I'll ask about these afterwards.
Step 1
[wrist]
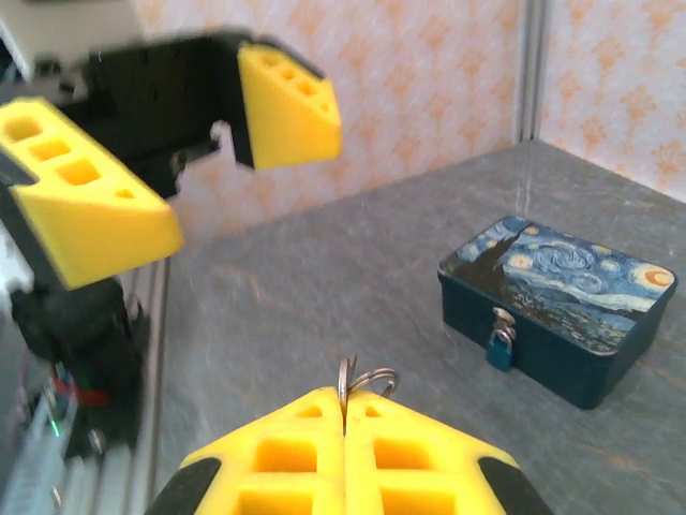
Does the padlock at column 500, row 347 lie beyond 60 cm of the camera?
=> no
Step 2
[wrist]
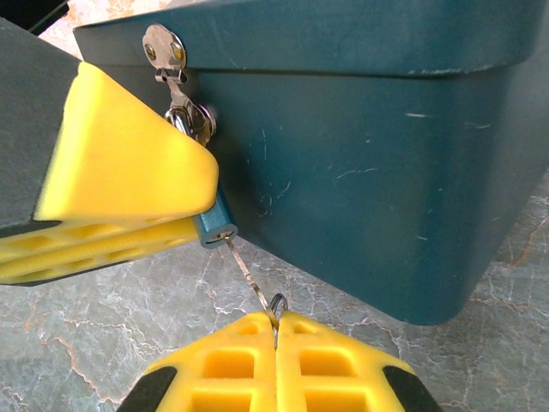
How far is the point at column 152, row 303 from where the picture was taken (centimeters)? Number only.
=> 21.5
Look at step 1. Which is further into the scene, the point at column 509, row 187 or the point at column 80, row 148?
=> point at column 509, row 187
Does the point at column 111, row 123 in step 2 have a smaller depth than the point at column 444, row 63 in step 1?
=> yes
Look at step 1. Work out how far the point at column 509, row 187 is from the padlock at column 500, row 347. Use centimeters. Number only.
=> 36.6
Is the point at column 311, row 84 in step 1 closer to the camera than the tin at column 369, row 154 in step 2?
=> no
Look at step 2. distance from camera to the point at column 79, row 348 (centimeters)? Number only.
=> 22.4
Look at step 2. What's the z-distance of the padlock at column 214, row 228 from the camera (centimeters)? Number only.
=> 8.7
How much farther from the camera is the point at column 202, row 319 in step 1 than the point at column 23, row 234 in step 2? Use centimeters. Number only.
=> 47.1
